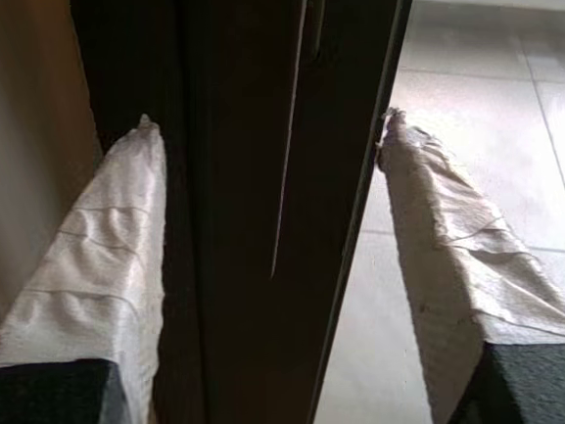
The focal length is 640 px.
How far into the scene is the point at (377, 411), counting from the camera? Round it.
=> 123 centimeters
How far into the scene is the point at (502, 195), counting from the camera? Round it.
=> 151 centimeters
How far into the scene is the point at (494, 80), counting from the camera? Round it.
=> 174 centimeters
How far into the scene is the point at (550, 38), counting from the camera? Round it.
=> 184 centimeters
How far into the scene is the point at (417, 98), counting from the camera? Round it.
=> 170 centimeters
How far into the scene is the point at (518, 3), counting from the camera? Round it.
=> 189 centimeters
